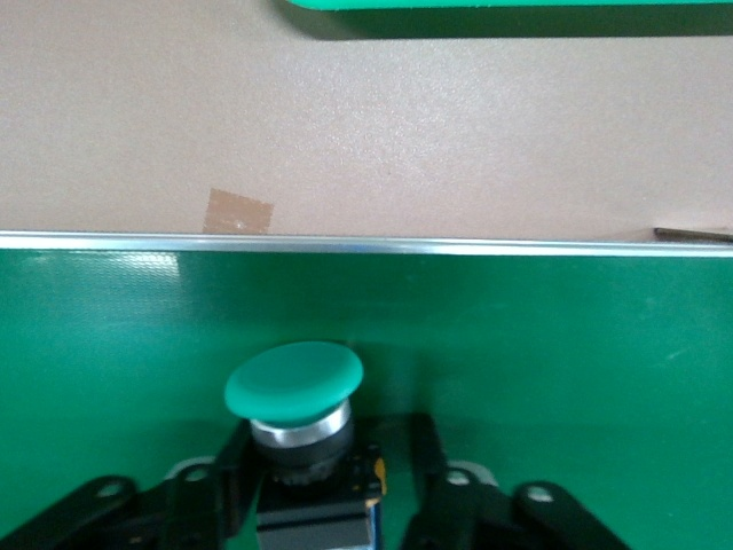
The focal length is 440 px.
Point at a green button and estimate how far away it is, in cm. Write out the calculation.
Pixel: (289, 384)
Endpoints: (227, 383), (359, 383)
Apparent size = 359 − 227 = 132 px
Real size ≈ 3.6 cm
Distance from the camera = focal length × real size ÷ apparent size = 440 × 3.6 ÷ 132 = 12.0 cm
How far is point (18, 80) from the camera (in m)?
0.192
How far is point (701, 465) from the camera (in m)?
0.146
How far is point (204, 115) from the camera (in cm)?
19.4
